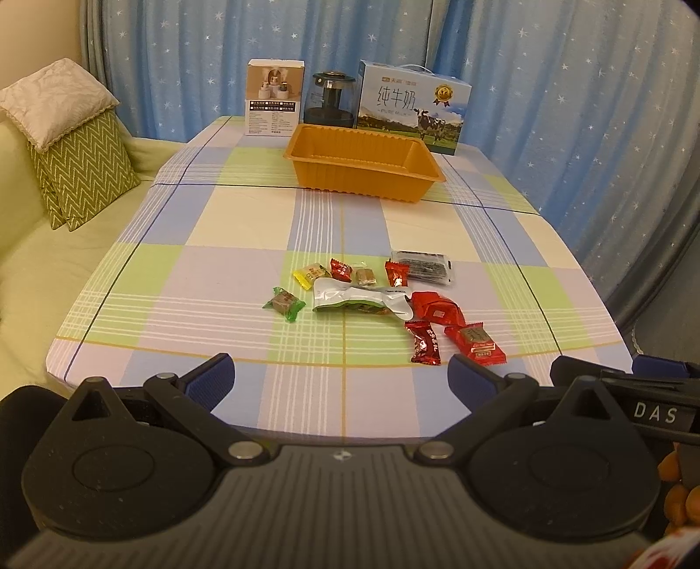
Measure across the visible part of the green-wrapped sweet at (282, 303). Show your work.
Physical span ≈ 3.3 cm
Opposite edges: (272, 297), (298, 312)
Span in pixels = √((298 - 272)² + (312 - 297)²) = 30 px
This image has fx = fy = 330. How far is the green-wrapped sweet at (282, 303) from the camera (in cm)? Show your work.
Distance = focal length × physical span / span in pixels = 330 × 3.3 / 30 = 36.3 cm
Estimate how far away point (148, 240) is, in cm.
41.5
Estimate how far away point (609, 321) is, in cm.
40.2
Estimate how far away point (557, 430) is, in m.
0.057
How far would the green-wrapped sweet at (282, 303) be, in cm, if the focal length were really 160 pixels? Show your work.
Distance = focal length × physical span / span in pixels = 160 × 3.3 / 30 = 17.6 cm
